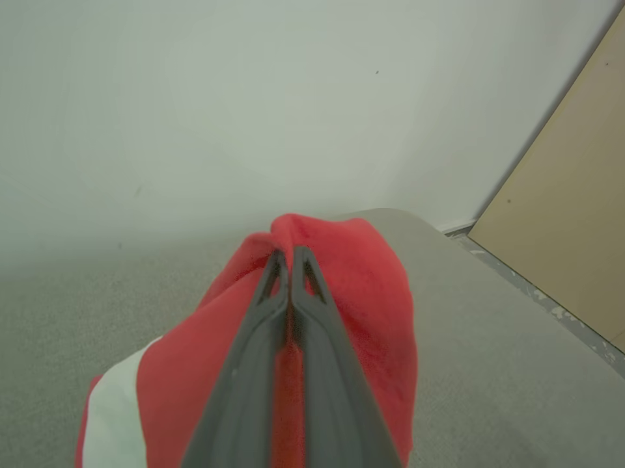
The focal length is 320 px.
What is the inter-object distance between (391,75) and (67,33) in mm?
509

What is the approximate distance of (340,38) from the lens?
1.615 ft

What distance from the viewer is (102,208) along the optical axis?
1.324 feet

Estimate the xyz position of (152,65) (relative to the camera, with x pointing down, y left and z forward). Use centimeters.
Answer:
(-19.8, 18.7, 35.7)

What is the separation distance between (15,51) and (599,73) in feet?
4.496

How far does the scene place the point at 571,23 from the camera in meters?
0.882

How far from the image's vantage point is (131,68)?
34.4cm

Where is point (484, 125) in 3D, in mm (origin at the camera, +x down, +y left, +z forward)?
(-306, -486, 927)

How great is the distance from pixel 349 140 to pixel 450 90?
28.9cm

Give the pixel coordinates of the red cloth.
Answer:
(369, 285)

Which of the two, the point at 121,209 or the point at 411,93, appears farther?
the point at 411,93

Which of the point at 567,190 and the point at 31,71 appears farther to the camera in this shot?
the point at 567,190

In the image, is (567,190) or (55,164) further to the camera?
(567,190)

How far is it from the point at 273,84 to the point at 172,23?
15.9 cm

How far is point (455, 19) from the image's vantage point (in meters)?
0.615

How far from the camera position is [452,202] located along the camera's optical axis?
3.608 ft

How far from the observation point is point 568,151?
1.067 meters

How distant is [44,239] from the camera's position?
373 mm
